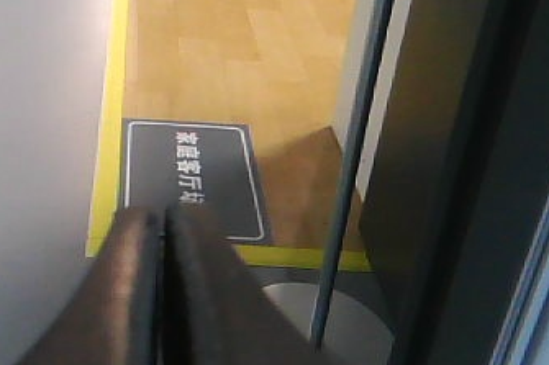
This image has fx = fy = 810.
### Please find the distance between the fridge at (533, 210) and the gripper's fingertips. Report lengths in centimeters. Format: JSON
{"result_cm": 38}

